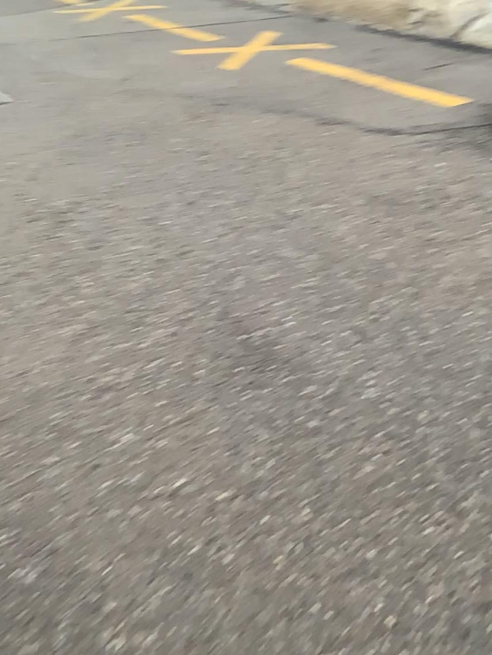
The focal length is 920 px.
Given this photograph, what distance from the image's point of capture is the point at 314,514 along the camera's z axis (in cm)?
202

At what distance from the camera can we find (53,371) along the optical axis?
2.73 metres

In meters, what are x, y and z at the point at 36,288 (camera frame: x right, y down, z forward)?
(-0.74, -0.14, 3.26)

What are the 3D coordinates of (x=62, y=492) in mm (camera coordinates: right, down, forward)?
(-431, 387, 2202)

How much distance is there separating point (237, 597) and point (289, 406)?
67 centimetres

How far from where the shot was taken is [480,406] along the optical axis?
2295 mm

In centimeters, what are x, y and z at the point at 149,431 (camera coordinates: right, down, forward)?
(-25, 27, 238)

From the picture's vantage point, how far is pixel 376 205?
11.6 feet

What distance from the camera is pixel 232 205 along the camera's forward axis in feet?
12.3

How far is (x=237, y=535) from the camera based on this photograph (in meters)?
1.99

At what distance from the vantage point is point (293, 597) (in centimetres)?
182

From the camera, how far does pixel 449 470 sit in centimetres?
209

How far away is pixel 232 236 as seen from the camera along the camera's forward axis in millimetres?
3460
